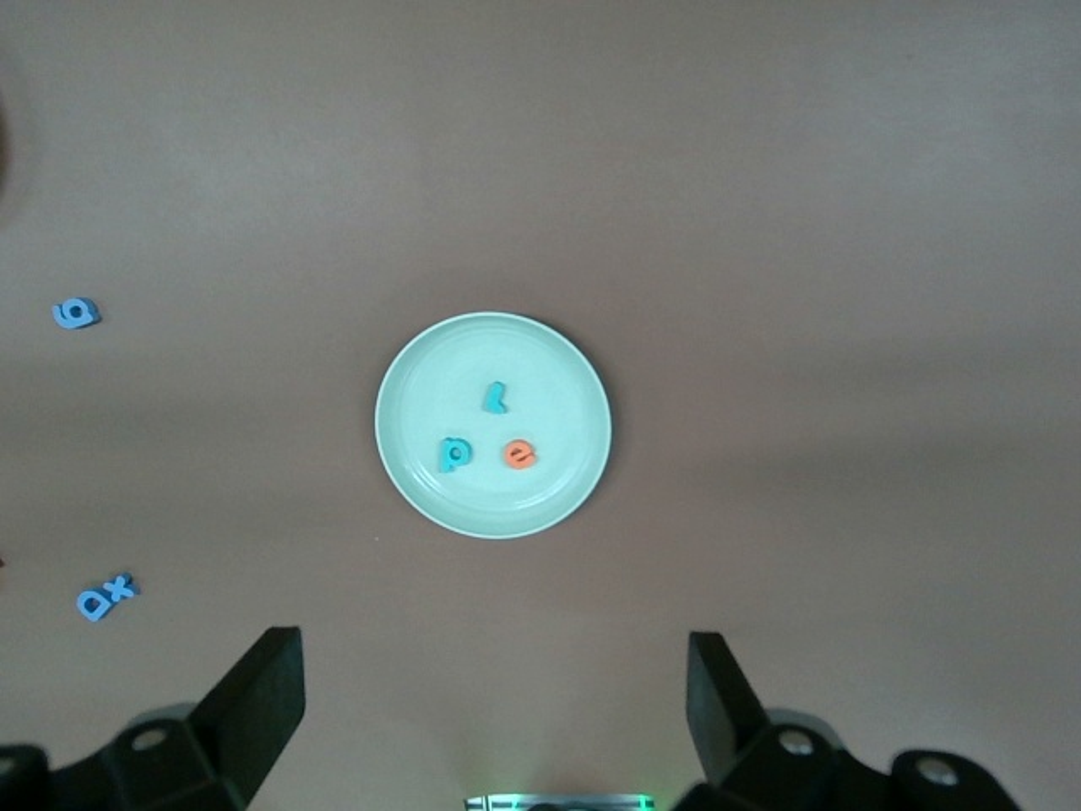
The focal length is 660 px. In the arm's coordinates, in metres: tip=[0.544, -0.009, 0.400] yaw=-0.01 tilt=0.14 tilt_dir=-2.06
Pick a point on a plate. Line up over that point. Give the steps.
Plate: at (558, 381)
Spot straight below the gripper: (557, 366)
Gap right in the image ≈ 0.000 m
Gap up in the image ≈ -0.013 m
Image right, in the arm's axes = (cos(yaw), sin(yaw)) = (cos(-0.01), sin(-0.01)) = (1.000, -0.010)
Image up, in the arm's axes = (-sin(yaw), cos(yaw)) = (0.010, 1.000)
Move = gap right × image right + gap up × image up = 0.000 × (1.000, -0.010) + (-0.013) × (0.010, 1.000) = (0.000, -0.013) m
Goal = tip + move = (0.544, -0.009) + (0.000, -0.013) = (0.544, -0.022) m
Distance to move = √(0.000² + (-0.013)²) = 0.013 m
Lined up before the move (within 0.02 m)? 0.013 < 0.02, so yes
